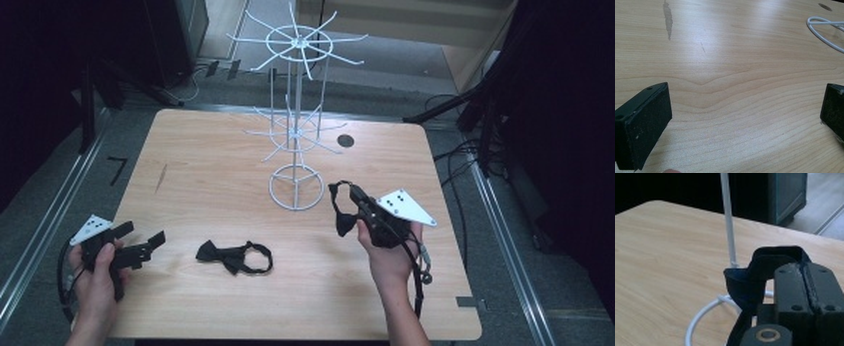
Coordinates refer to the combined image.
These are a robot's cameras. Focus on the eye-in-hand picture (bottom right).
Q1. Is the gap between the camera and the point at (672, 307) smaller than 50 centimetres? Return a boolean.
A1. true

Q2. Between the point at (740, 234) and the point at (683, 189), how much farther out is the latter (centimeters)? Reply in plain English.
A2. Approximately 114.4 centimetres.

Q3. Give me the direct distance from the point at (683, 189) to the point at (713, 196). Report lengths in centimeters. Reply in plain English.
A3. Around 18.1 centimetres.

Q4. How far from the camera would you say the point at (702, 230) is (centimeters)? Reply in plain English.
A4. The point at (702, 230) sits about 54.1 centimetres away.

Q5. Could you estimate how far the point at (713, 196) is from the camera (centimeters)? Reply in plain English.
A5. The camera is 158.8 centimetres from the point at (713, 196).

